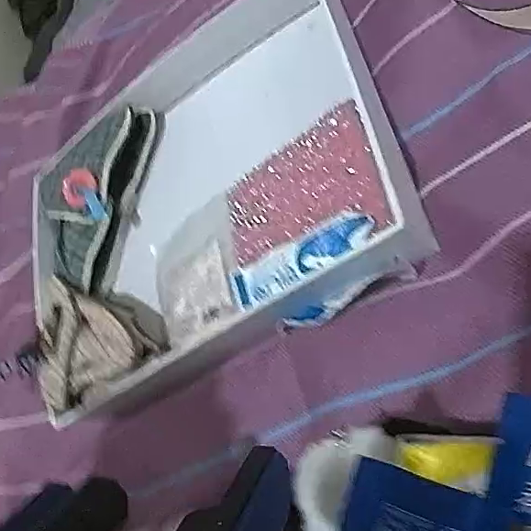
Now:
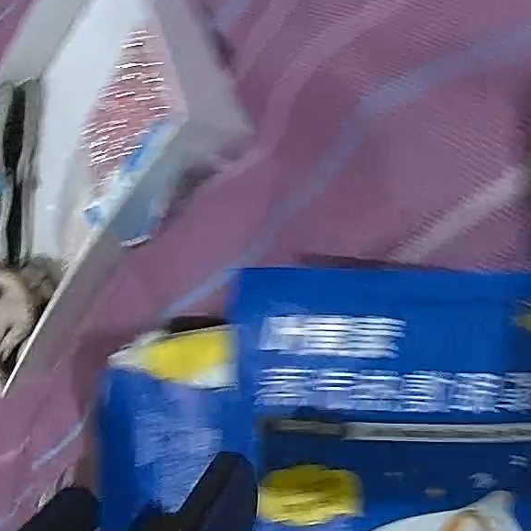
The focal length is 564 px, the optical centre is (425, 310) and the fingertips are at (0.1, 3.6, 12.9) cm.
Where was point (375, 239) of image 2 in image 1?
out of view
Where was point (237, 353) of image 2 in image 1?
[494, 464]
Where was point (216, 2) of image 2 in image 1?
[406, 110]
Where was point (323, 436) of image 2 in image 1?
out of view
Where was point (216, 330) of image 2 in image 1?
[471, 441]
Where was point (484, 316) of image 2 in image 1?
out of view
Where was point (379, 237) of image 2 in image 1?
out of view
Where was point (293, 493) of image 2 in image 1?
out of view
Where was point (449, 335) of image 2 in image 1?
out of view
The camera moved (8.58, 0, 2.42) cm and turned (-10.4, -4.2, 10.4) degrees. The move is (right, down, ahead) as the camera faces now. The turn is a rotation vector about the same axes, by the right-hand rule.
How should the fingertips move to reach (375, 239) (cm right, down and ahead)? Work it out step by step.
Same point in image 1: out of view, so can't triangulate
Depth ≈ 15.9 cm
Right of the camera = (x - centre x) * depth / focal length = (375 - 425) * 15.9 / 564 = -1.4 cm
Down from the camera = (y - centre y) * depth / focal length = (239 - 310) * 15.9 / 564 = -2.0 cm
Offset = (right, down, depth) - fingertips = (-1.4, -2.0, 15.9) - (0.1, 3.6, 12.9) = (-1.5, -5.6, 3.0) cm
Between the fingers? no
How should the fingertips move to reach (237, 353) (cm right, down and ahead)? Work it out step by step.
Same point in image 1: (494, 464)
Lens distortion: small
Without the rotation = (494, 464) rotated by (10.4, 4.2, -10.4) degrees = (551, 342)
Disparity in x = 551 - 237 = 314 px
Pixels from centre = 551 - 425 = 126 px
Depth = (focal length * move right - pixels from centre * move ahead) / disparity = (564 * 8.58 - 126 * 2.42) / 314 = (4839.12 - 304.92) / 314 = 4534.2 / 314 = 14.4 cm
Right of the camera ≈ -5.0 cm
Down from the camera ≈ 1.2 cm
Offset = (right, down, depth) - fingertips = (-5.0, 1.2, 14.4) - (0.1, 3.6, 12.9) = (-5.1, -2.4, 1.5) cm
Between the fingers? no
